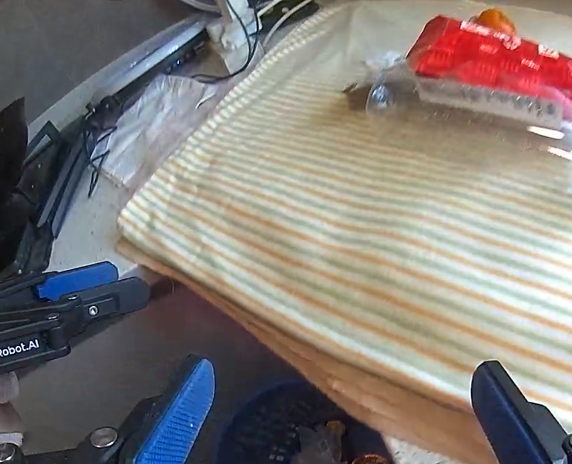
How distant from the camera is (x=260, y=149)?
34.7 centimetres

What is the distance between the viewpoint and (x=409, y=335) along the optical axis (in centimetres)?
19.4

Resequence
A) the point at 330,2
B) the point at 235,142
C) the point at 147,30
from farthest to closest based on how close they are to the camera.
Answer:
the point at 147,30, the point at 330,2, the point at 235,142

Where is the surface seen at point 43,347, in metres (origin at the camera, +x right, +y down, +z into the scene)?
(-0.112, 0.049, 0.146)

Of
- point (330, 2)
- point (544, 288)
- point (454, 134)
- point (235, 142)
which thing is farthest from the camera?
point (330, 2)

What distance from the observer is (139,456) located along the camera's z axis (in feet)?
0.226

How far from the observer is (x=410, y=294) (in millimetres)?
204

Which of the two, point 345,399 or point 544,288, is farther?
point 345,399

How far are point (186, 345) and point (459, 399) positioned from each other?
384mm

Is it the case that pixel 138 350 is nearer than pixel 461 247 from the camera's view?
No

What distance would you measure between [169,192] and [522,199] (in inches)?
11.88

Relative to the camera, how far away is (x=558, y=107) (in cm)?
21.2

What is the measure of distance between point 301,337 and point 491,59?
0.242 m

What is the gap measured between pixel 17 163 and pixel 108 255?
0.321 meters

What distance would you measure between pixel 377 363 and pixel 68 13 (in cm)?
82.2

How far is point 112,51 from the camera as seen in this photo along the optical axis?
0.691m

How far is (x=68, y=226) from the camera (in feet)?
1.437

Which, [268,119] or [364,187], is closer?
[364,187]

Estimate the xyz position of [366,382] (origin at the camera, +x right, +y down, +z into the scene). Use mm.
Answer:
(43, 83, 199)

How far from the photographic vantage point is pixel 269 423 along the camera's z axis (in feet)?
1.740

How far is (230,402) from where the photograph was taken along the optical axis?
2.069 ft

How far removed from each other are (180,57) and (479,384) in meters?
0.590

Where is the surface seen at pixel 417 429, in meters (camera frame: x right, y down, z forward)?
(0.066, 0.102, 0.175)
